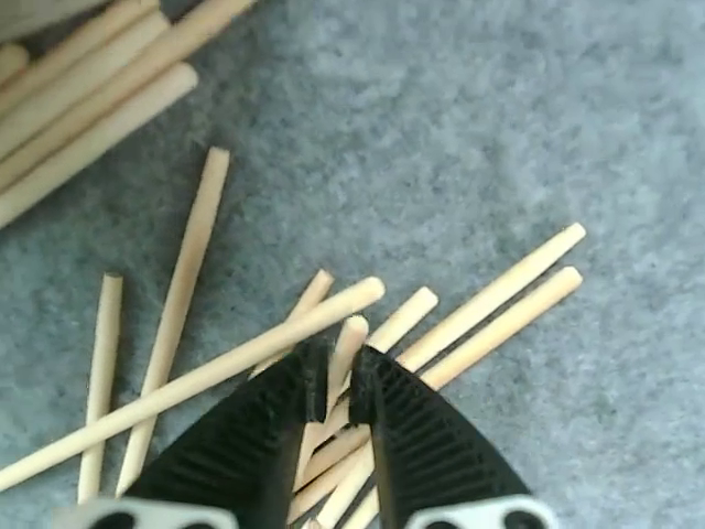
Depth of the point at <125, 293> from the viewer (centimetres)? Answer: 13.0 centimetres
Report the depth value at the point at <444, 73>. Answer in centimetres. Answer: 10.6 centimetres
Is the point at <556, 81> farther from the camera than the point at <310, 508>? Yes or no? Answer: No
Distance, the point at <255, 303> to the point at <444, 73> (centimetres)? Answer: 7.2 centimetres
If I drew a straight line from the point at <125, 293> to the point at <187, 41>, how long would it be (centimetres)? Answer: 6.5 centimetres
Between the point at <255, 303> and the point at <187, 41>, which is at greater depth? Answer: The point at <255, 303>
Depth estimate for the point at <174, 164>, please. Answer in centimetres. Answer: 11.6 centimetres
